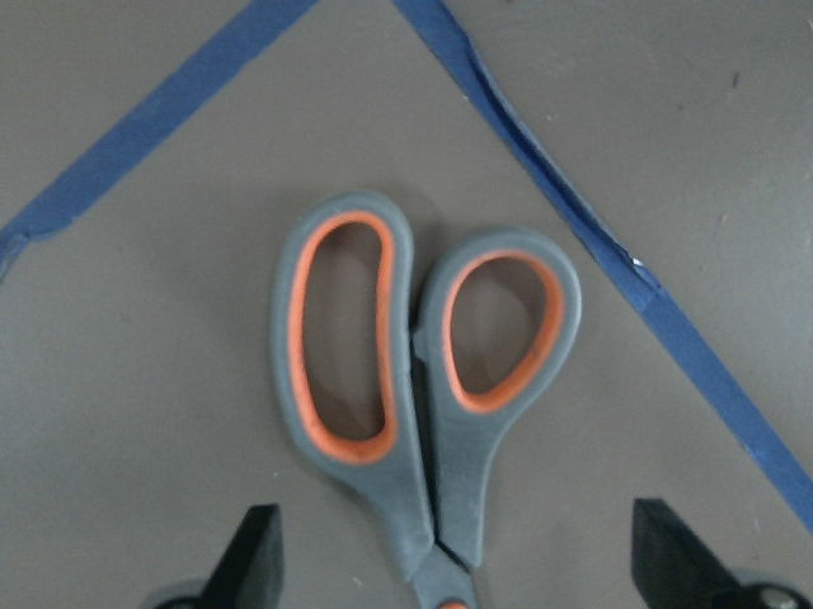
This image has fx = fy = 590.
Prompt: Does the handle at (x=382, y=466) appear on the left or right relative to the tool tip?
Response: Left

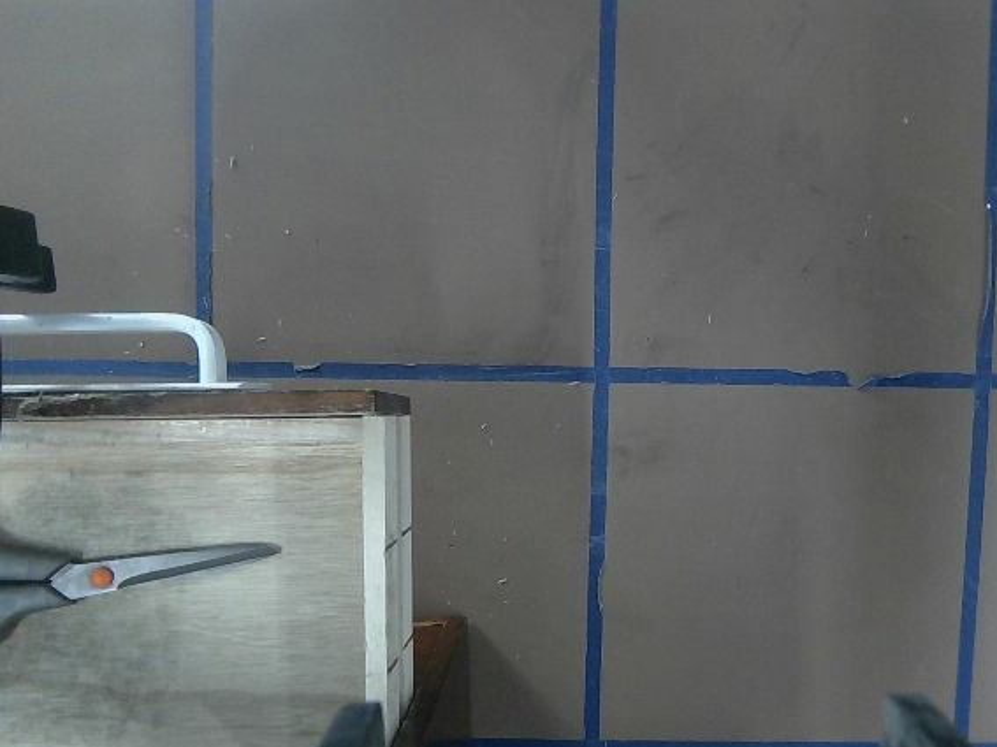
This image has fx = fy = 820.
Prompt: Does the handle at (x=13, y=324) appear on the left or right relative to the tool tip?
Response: Left

